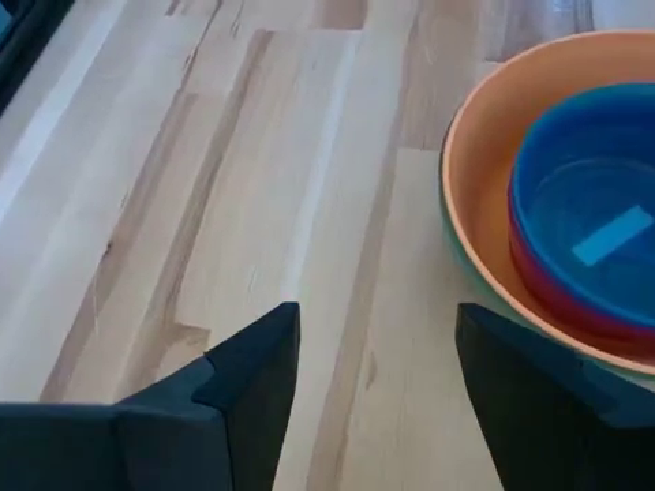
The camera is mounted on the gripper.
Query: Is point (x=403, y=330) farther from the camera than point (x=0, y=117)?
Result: No
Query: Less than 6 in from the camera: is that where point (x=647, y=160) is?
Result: No
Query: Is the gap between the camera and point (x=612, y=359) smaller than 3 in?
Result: No
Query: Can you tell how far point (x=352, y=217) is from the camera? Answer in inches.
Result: 11.0 in
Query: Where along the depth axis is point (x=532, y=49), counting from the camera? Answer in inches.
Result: 8.6 in
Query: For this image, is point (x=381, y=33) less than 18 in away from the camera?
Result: Yes
